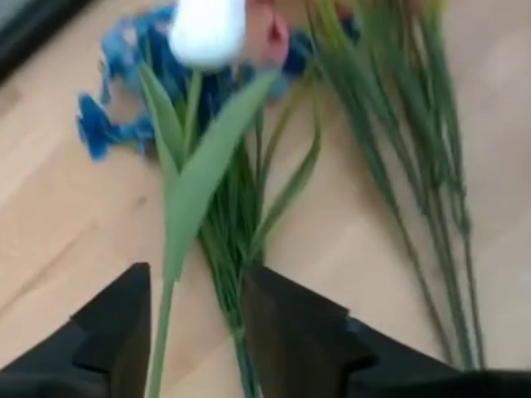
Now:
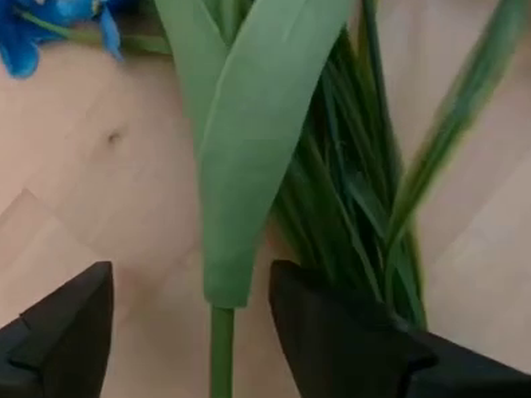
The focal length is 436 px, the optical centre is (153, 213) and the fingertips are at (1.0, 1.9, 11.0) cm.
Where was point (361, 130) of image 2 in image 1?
[247, 212]
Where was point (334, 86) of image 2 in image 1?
[239, 192]
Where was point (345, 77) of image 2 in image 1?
[246, 188]
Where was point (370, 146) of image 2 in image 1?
[252, 222]
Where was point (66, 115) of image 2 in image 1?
[118, 185]
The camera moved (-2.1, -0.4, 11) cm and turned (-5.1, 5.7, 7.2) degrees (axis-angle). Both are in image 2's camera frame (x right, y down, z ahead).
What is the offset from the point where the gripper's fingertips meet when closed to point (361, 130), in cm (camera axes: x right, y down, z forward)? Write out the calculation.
In image 1: (247, 212)
Lens distortion: small
With the camera's turn undone = (247, 212) rotated by (5.1, -5.7, -7.2) degrees = (200, 165)
Disparity in x = 200 - 361 = -161 px
Pixels from centre = 200 - 153 = 47 px
Depth = (focal length * move right - pixels from centre * move ahead) / disparity = (436 * (-2.1) - 47 * 11) / (-161) = (-915.6 - 517) / (-161) = -1432.6 / (-161) = 8.9 cm
Right of the camera = (x - centre x) * depth / focal length = (361 - 153) * 8.9 / 436 = 4.2 cm
Down from the camera = (y - centre y) * depth / focal length = (130 - 213) * 8.9 / 436 = -1.7 cm
Offset = (right, down, depth) - fingertips = (4.2, -1.7, 8.9) - (1.0, 1.9, 11.0) = (3.2, -3.6, -2.1) cm
Would the fingertips close on that exact spot? no
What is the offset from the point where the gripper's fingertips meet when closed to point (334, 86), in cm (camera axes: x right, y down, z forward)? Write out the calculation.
In image 1: (239, 192)
Lens distortion: small
With the camera's turn undone = (239, 192) rotated by (5.1, -5.7, -7.2) degrees = (190, 146)
Disparity in x = 190 - 334 = -144 px
Pixels from centre = 190 - 153 = 37 px
Depth = (focal length * move right - pixels from centre * move ahead) / disparity = (436 * (-2.1) - 37 * 11) / (-144) = (-915.6 - 407) / (-144) = -1322.6 / (-144) = 9.2 cm
Right of the camera = (x - centre x) * depth / focal length = (334 - 153) * 9.2 / 436 = 3.8 cm
Down from the camera = (y - centre y) * depth / focal length = (86 - 213) * 9.2 / 436 = -2.7 cm
Offset = (right, down, depth) - fingertips = (3.8, -2.7, 9.2) - (1.0, 1.9, 11.0) = (2.8, -4.6, -1.8) cm
Would the fingertips close on that exact spot? no
